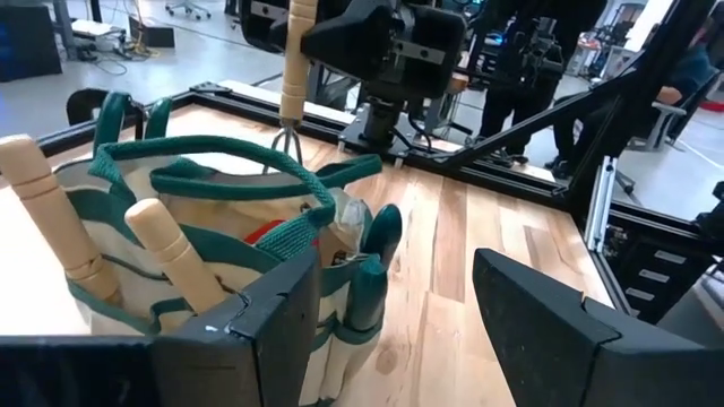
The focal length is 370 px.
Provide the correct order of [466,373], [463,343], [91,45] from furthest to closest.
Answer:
[91,45] → [463,343] → [466,373]

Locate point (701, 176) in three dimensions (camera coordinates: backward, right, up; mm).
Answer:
(-3431, 3204, 281)

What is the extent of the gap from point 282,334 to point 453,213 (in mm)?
514

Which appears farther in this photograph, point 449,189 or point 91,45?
point 91,45

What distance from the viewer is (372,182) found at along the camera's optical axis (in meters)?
0.592

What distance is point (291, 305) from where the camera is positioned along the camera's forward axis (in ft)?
0.252

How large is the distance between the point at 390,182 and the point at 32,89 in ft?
10.795

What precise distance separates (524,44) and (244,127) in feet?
4.675

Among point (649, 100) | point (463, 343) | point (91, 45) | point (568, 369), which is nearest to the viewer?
point (568, 369)

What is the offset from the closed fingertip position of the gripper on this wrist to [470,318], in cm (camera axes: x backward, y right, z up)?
(-26.9, 10.0, -9.7)

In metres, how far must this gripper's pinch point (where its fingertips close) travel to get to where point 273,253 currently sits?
0.058

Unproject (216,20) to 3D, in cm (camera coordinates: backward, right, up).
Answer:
(-531.7, -215.9, 272.2)

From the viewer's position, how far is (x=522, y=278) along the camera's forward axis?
0.082 meters

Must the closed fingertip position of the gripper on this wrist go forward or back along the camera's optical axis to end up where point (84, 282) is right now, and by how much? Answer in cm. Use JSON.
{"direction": "forward", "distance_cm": 4.8}

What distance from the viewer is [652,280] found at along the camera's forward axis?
66.1 centimetres

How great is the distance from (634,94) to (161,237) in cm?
65.7

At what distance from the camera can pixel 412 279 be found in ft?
1.351

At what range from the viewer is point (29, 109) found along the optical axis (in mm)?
2391

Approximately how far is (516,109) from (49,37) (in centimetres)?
356.0

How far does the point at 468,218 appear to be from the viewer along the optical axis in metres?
0.556

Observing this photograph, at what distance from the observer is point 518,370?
3.20 inches

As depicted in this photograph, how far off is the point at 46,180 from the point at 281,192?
0.088m

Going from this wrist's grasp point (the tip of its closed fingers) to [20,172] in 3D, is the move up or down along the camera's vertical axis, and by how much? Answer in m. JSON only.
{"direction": "up", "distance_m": 0.032}

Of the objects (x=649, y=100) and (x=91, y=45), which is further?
(x=91, y=45)

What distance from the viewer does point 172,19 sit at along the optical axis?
485.2cm

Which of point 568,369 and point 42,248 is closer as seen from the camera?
point 568,369

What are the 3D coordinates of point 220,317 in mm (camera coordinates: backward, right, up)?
(-65, -26, -20)
